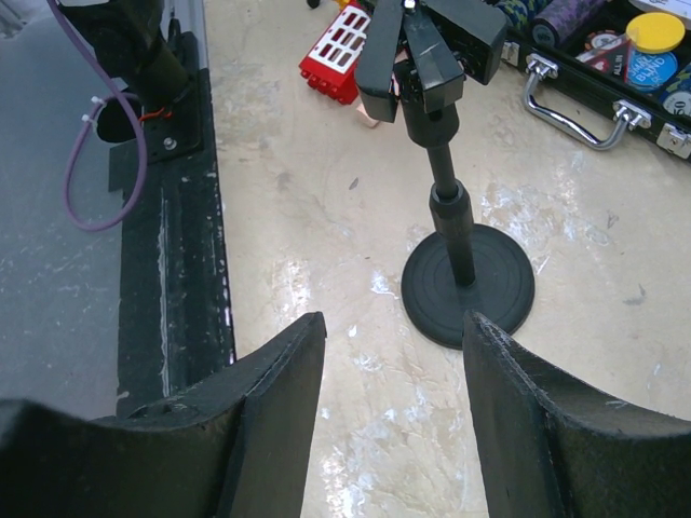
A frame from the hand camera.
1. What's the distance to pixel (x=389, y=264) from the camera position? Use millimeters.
419 millimeters
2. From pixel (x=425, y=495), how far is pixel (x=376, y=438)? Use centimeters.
5.5 centimeters
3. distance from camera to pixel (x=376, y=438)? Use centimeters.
36.0 centimeters
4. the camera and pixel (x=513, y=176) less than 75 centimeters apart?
yes
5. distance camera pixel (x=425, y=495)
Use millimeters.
333 millimeters
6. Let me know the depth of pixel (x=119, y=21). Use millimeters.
462 millimeters
